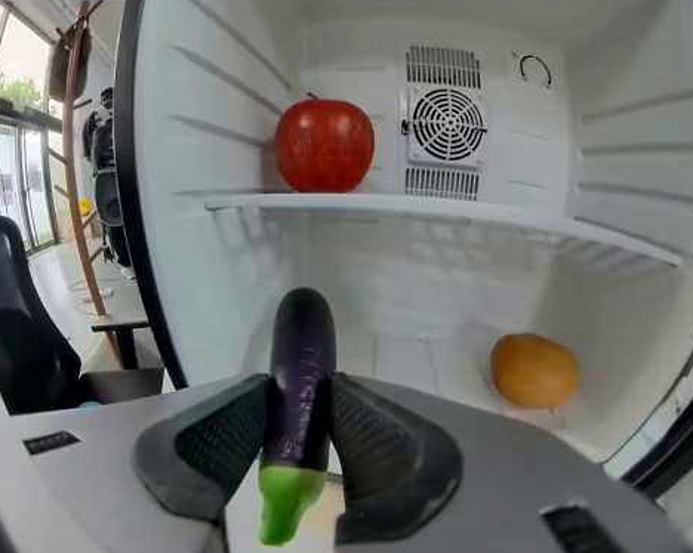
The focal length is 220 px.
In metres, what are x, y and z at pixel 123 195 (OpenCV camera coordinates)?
(-0.108, -0.040, 0.073)

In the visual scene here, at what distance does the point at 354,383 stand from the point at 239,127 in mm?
180

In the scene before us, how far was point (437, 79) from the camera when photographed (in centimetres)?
20.2

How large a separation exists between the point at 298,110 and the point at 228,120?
0.050 m

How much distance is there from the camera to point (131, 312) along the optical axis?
478mm

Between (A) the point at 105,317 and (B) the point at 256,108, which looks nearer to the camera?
(B) the point at 256,108

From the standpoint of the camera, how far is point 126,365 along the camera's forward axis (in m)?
0.500

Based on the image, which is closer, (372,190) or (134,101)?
(134,101)

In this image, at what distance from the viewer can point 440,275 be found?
288 millimetres

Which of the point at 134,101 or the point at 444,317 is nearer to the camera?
the point at 134,101

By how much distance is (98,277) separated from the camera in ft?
4.318

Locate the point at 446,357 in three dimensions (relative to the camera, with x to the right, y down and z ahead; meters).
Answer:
(0.118, 0.094, 0.255)

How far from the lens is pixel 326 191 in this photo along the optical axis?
0.528 ft

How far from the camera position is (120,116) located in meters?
0.057

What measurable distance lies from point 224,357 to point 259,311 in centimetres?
5.7

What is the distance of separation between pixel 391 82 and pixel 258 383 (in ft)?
1.024

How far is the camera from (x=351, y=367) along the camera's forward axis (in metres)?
0.231

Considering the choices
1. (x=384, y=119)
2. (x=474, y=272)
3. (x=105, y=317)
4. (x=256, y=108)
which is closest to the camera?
(x=256, y=108)

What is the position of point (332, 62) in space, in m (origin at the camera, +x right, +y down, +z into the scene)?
(-0.004, -0.253, 0.204)

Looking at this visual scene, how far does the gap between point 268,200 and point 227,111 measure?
0.260 ft

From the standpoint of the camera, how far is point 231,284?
0.150 meters

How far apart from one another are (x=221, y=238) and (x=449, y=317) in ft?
0.963

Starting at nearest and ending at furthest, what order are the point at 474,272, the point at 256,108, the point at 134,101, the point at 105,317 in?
the point at 134,101 < the point at 256,108 < the point at 474,272 < the point at 105,317
